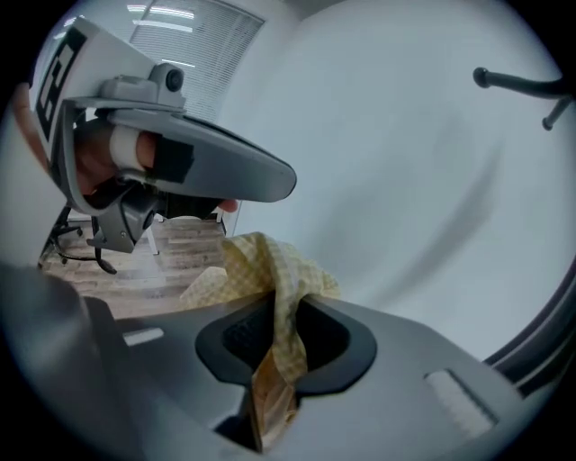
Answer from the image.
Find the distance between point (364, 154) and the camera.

38.8 cm.

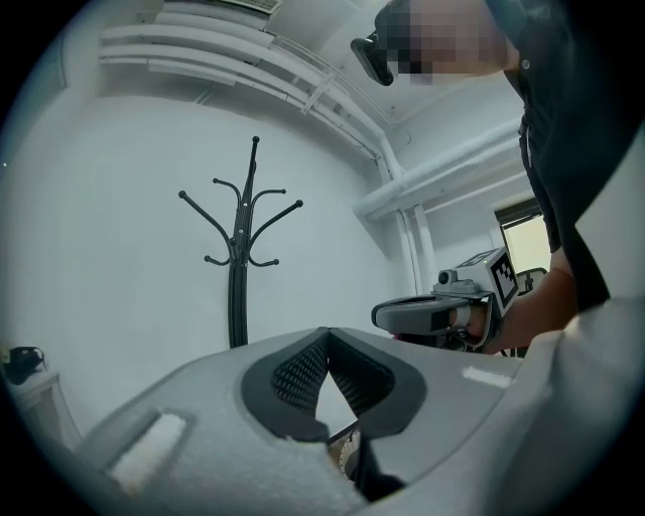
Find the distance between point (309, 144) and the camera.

130.7 cm.

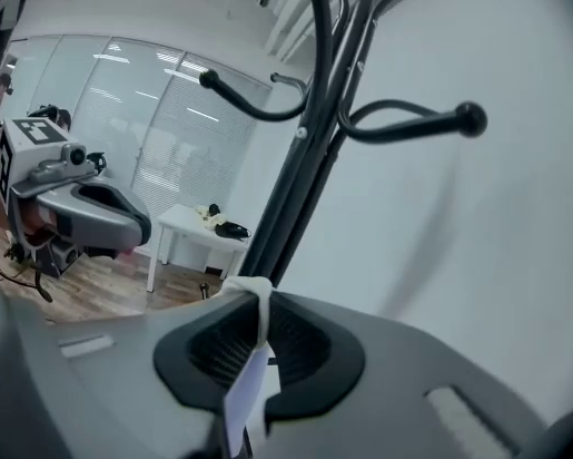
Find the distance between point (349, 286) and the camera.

50.9 cm.

